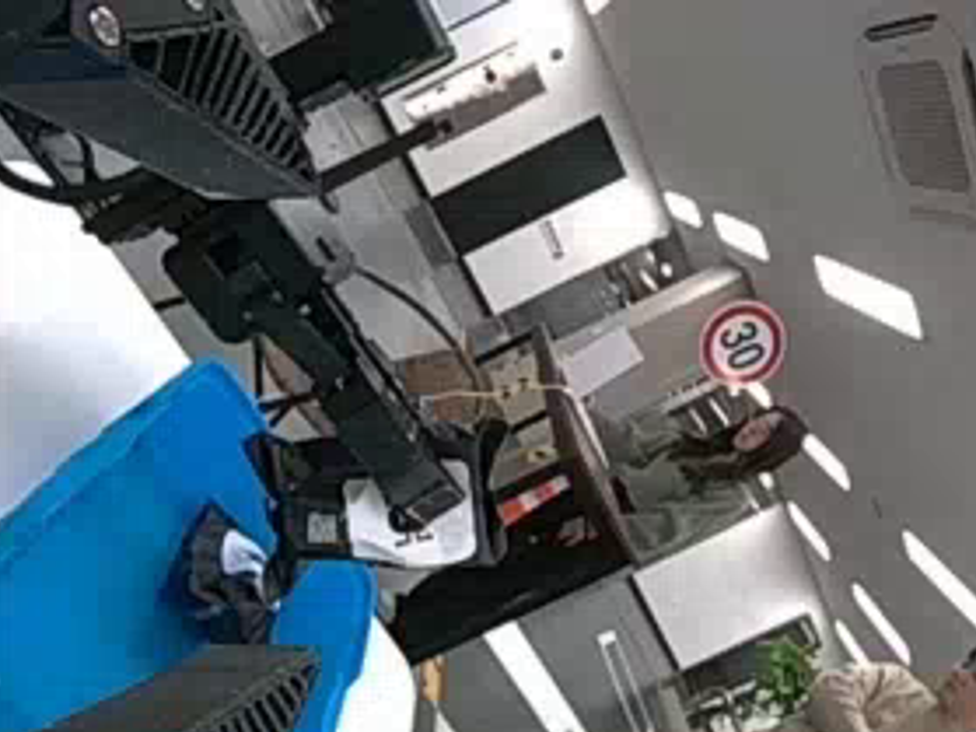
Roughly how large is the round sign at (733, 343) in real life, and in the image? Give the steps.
True size ≈ 43.5 cm
Edges: (701, 343), (785, 343)
Size in pixels = 785 − 701 = 84 px
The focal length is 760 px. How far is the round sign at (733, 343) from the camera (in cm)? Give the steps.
Depth = focal length × true size ÷ size in pixels = 760 × 43.5 ÷ 84 = 393.6 cm
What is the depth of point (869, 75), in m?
3.250
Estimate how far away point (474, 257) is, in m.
6.907
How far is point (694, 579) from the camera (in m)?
7.709
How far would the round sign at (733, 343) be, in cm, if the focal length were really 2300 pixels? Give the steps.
Depth = focal length × true size ÷ size in pixels = 2300 × 43.5 ÷ 84 = 1191.1 cm
